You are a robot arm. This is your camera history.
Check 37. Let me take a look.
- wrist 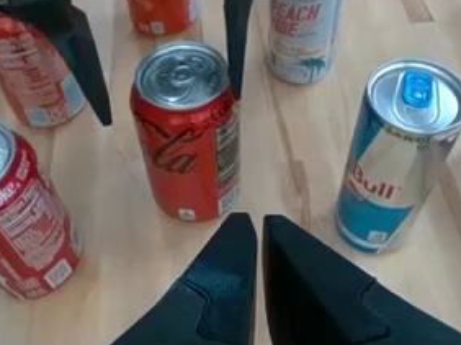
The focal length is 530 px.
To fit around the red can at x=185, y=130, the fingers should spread 5.9 centimeters.
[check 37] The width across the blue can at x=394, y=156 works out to 4.8 centimeters.
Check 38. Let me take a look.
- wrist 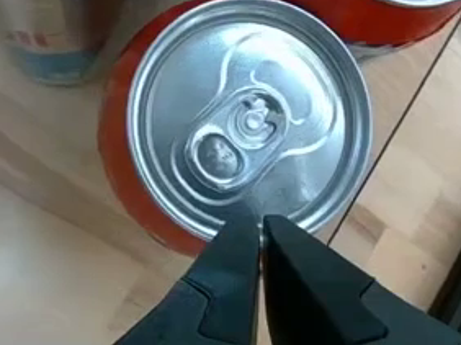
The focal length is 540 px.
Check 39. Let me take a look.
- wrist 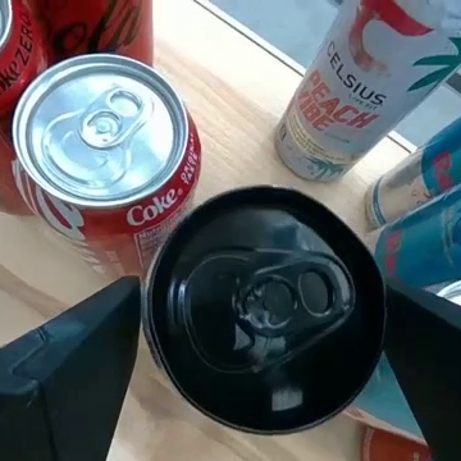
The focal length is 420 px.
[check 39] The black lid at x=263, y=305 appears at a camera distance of 9.4 centimeters.
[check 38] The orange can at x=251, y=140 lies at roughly 11.7 centimeters from the camera.
